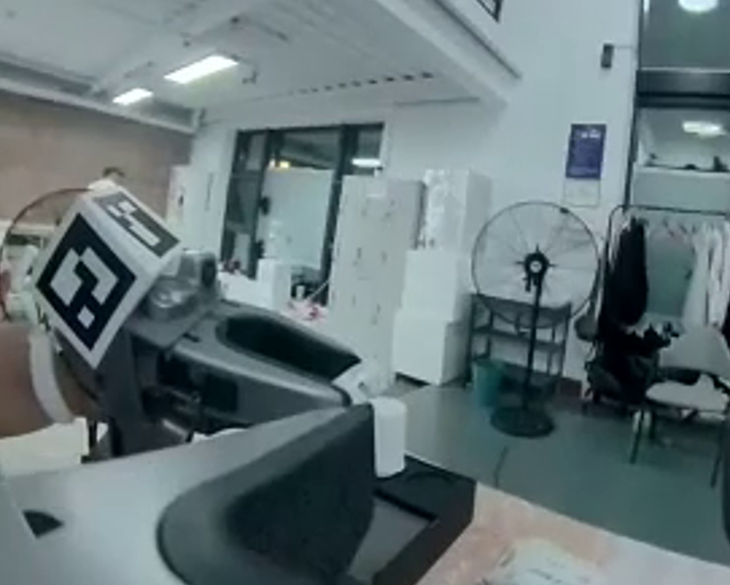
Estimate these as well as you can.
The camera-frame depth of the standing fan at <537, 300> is 2.44 m.
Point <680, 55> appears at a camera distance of 2.28 m.
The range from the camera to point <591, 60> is 2.58 m.
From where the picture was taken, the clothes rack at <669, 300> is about 2.55 m away.
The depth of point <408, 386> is 3.36 m.
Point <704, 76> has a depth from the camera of 2.12 m.
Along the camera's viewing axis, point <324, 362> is 0.31 m out.
